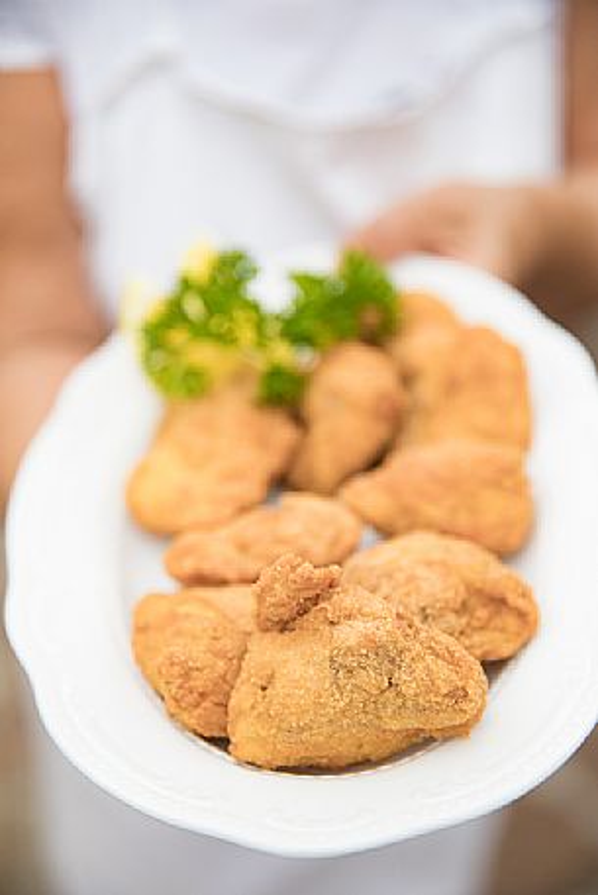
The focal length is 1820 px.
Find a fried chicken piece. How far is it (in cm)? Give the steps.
Position in the image: (348, 682)
Opposite edges: (234, 688), (483, 676)
Apparent span = √((483 - 234)² + (688 - 676)²) = 249 px
Real span ≈ 8.8 cm
Depth = focal length × real span / apparent span = 1820 × 8.8 / 249 = 64.3 cm
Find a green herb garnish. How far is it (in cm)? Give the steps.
Position in the image: (253, 333)
Opposite edges: (142, 345), (397, 298)
Apparent span = √((397 - 142)² + (345 - 298)²) = 259 px
Real span ≈ 11.7 cm
Depth = focal length × real span / apparent span = 1820 × 11.7 / 259 = 82.2 cm
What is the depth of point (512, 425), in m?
0.777
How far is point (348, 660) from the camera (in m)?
0.640
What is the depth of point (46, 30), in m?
0.992
